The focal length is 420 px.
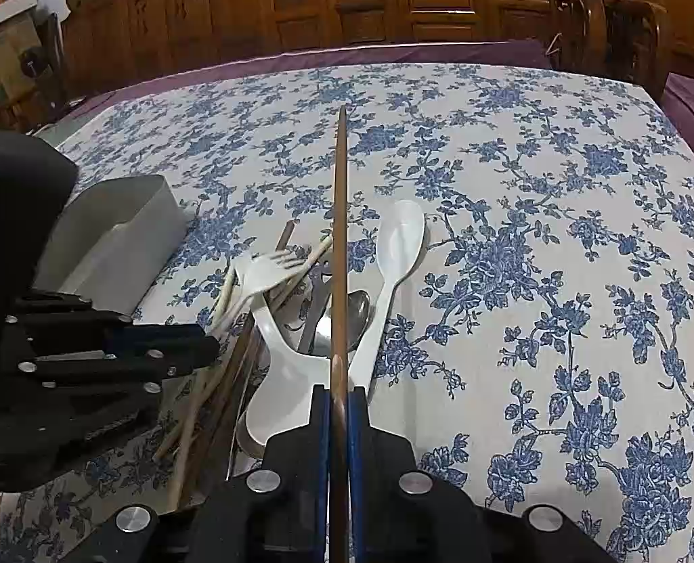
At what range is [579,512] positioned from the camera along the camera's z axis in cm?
14.9

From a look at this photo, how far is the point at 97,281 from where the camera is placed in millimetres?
255

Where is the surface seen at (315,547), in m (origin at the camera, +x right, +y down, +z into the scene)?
(-0.005, 0.045, 0.061)

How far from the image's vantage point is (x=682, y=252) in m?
0.244

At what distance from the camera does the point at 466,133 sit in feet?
1.316

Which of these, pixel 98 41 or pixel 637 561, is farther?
pixel 98 41

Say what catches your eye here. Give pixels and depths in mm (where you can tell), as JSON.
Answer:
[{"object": "floral tablecloth", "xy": [577, 281], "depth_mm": 245}, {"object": "white fork", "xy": [272, 271]}, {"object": "white ladle", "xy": [284, 375], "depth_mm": 205}, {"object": "long brown chopstick", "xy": [340, 246]}, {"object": "white spoon", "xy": [395, 261], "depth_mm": 273}, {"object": "grey tray", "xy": [116, 233]}]

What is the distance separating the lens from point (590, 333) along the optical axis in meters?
0.216

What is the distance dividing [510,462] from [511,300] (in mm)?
104

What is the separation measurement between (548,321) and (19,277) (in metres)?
0.253

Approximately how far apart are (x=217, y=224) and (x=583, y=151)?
0.358 meters

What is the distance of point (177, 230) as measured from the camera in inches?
13.18

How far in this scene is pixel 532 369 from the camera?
20.8 centimetres

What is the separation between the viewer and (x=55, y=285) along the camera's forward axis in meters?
0.326

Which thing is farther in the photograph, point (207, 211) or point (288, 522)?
point (207, 211)

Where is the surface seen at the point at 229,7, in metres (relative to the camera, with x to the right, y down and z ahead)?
(-0.411, -0.980, 1.210)

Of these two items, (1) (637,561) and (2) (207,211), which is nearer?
(1) (637,561)

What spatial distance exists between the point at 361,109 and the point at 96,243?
0.341 m
